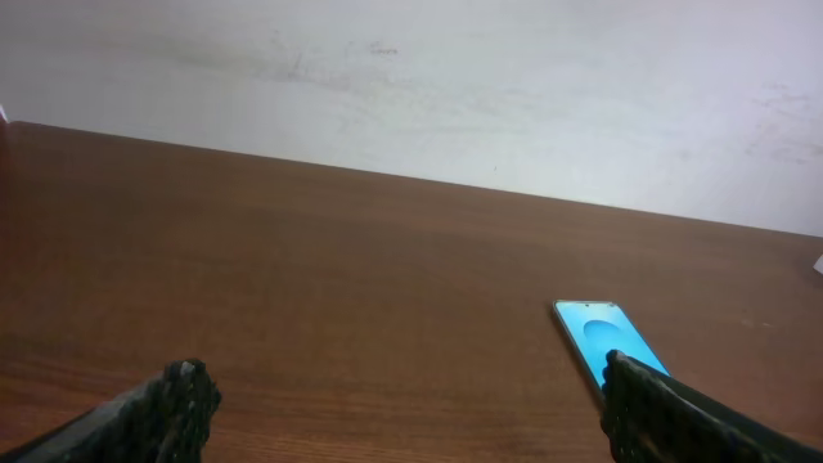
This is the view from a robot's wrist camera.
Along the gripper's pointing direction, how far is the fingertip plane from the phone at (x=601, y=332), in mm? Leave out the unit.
223
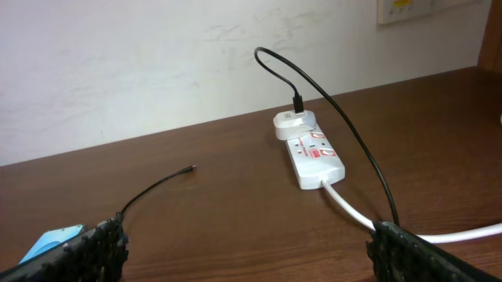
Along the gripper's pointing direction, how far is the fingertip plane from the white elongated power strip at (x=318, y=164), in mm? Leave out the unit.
237
